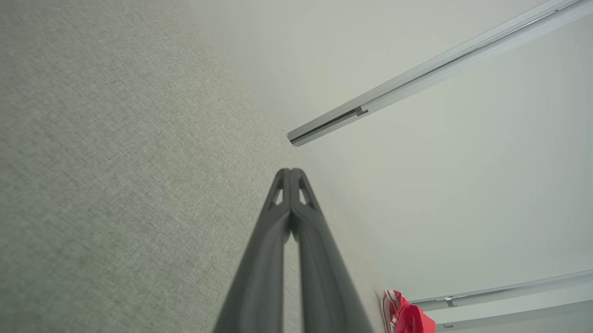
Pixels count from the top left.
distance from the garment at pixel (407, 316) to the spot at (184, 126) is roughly 53.6 cm
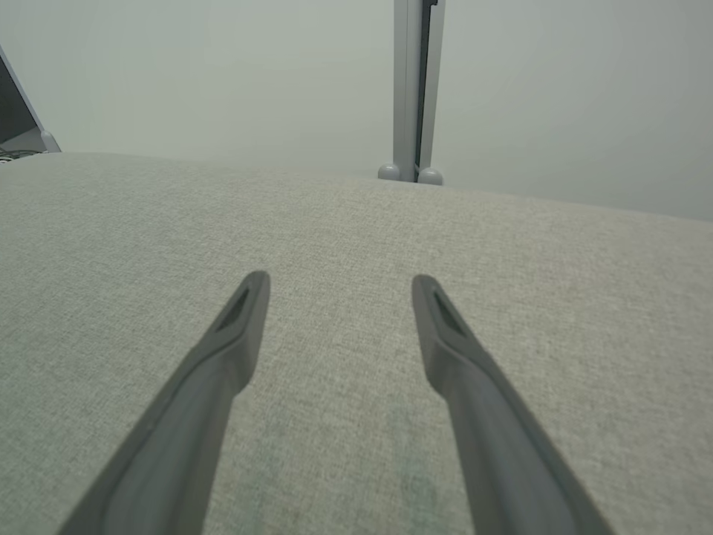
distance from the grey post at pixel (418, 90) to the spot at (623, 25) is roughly 25.4 cm
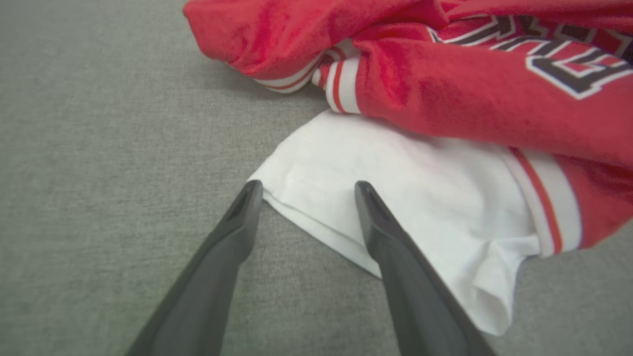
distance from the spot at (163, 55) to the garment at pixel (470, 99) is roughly 19.5 cm
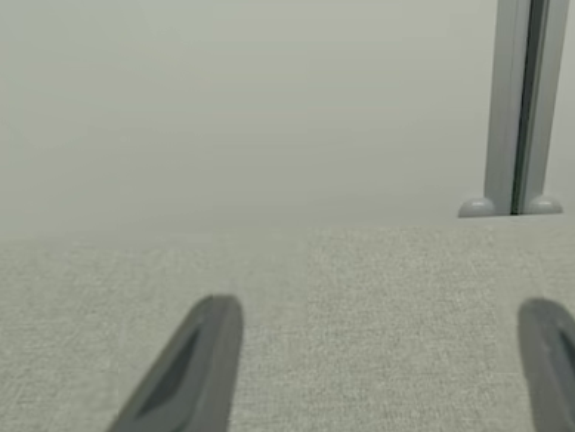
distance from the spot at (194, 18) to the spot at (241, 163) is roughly 14.6 cm
